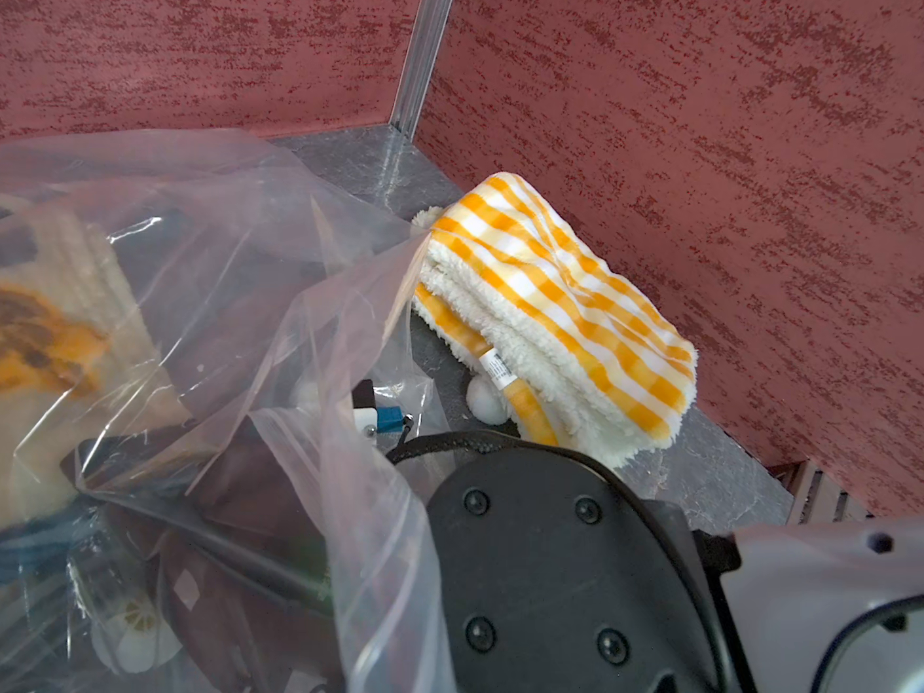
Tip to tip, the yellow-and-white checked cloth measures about 25.6 cm.
